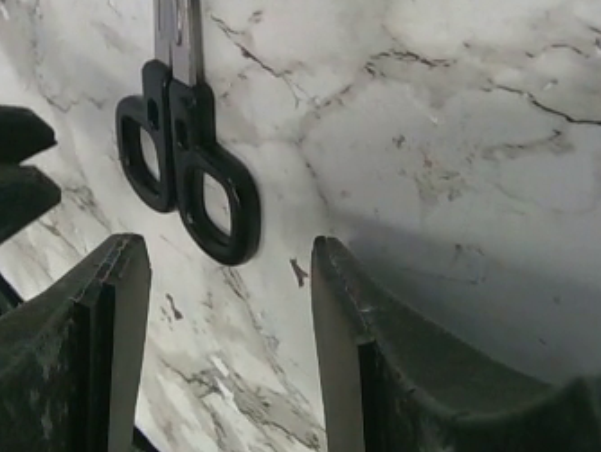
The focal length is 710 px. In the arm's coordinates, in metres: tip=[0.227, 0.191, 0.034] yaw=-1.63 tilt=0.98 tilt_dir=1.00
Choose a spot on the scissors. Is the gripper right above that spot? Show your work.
Scissors: pixel (173, 110)
Spot straight below the gripper: (302, 219)
Gap right in the picture: about -0.042 m
Gap up in the picture: about 0.016 m
Picture right, in the arm's axes = (cos(yaw), sin(yaw)) = (cos(-1.63), sin(-1.63)) = (-0.059, -0.998)
Picture up, in the arm's axes = (-sin(yaw), cos(yaw)) = (0.998, -0.059)
Move = gap right * picture right + gap up * picture up = -0.042 * (-0.059, -0.998) + 0.016 * (0.998, -0.059) = (0.018, 0.041) m
New position = tip + move = (0.227, 0.191) + (0.018, 0.041) = (0.245, 0.232) m
Distance to move = sqrt(0.018^2 + 0.041^2) = 0.045 m
Lined up (within 0.02 m)? 0.045 >= 0.02, so no
